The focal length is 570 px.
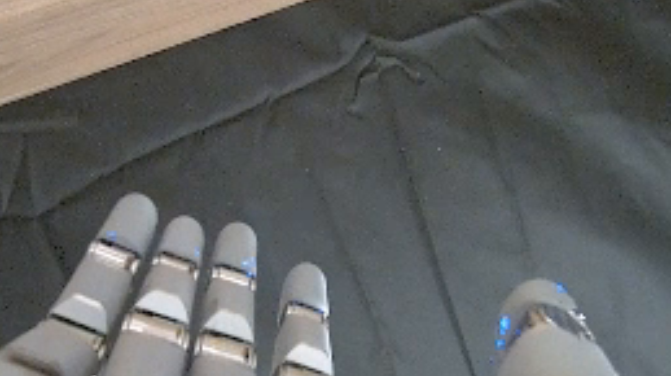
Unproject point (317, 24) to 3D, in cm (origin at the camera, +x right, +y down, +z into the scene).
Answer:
(-2.3, -15.4, 65.3)

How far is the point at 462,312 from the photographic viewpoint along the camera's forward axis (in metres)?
0.665

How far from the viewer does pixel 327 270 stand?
63.7 centimetres

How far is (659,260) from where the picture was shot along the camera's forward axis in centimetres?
71.6

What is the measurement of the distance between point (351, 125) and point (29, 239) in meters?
0.361

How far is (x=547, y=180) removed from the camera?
2.283ft

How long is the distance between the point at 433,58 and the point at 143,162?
33.2 centimetres

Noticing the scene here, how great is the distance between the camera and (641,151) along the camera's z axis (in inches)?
28.47

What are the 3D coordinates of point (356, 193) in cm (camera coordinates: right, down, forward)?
(2.0, 0.9, 64.8)

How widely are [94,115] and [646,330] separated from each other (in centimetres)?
67.0

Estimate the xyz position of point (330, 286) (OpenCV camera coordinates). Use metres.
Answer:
(-0.007, 0.104, 0.636)

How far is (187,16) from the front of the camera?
1.852 ft

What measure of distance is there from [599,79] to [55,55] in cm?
58.3

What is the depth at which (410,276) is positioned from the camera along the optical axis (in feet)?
2.150

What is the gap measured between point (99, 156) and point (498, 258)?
1.486ft

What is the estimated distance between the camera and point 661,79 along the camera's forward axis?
2.426 ft

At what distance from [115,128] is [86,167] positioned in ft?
0.158

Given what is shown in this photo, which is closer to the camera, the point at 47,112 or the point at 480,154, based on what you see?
the point at 47,112

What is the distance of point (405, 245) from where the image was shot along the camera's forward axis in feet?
2.153
